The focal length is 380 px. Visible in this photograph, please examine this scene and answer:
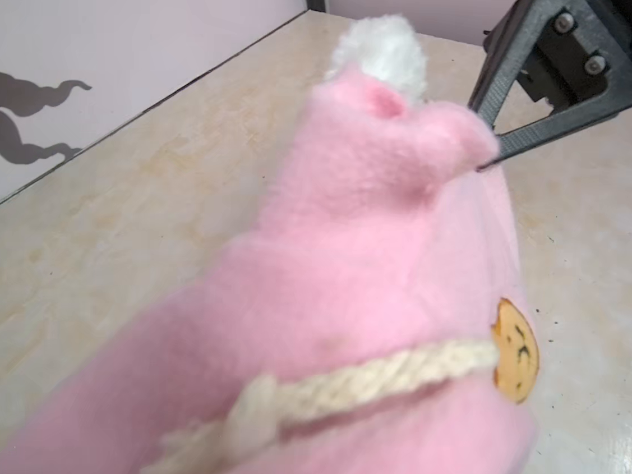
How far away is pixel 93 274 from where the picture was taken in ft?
1.34

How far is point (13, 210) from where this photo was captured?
0.49 m

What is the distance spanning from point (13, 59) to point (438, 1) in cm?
65.2

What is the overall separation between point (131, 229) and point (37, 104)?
0.791 feet

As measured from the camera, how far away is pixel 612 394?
0.854 feet

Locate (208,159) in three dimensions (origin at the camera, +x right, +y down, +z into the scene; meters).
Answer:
(-0.136, -0.096, 0.503)

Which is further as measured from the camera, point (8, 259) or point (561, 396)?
point (8, 259)

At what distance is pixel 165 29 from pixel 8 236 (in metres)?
0.36

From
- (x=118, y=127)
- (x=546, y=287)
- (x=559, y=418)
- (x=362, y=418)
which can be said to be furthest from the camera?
(x=118, y=127)

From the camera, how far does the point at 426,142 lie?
74mm

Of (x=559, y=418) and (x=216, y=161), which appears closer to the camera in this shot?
(x=559, y=418)

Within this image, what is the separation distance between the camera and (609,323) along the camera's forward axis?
0.955 feet

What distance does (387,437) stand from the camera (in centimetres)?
6.0

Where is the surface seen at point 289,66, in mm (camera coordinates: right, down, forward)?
(-42, -269, 635)

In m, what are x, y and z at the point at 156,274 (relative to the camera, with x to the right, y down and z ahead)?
(-0.157, 0.034, 0.395)

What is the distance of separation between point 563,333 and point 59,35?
2.198 feet

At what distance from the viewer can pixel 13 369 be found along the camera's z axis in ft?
1.16

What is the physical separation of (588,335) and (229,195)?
0.38 meters

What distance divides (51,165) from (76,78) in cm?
11.7

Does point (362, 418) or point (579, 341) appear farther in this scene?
point (579, 341)

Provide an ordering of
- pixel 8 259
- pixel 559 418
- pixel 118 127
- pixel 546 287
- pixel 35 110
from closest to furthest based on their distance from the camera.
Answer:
1. pixel 559 418
2. pixel 546 287
3. pixel 8 259
4. pixel 35 110
5. pixel 118 127

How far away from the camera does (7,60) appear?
498 mm

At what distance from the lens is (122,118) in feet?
2.01
